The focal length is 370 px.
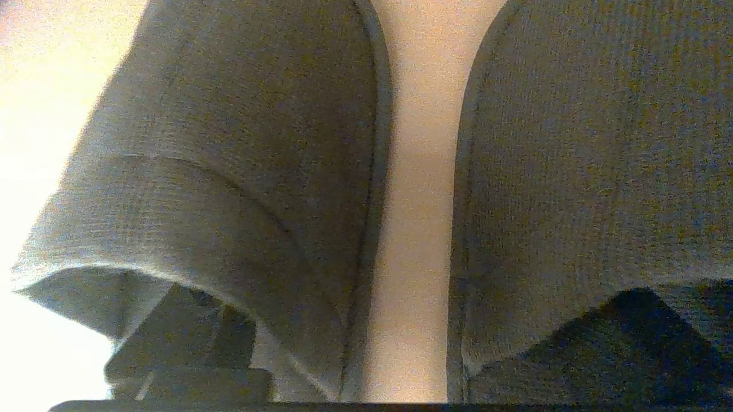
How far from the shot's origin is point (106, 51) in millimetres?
153

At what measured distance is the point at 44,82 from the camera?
0.512ft

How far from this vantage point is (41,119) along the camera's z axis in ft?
0.512

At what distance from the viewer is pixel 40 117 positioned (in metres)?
0.156

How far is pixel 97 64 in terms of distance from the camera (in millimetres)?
153

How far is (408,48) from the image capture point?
0.145 meters

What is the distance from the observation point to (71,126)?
153 mm
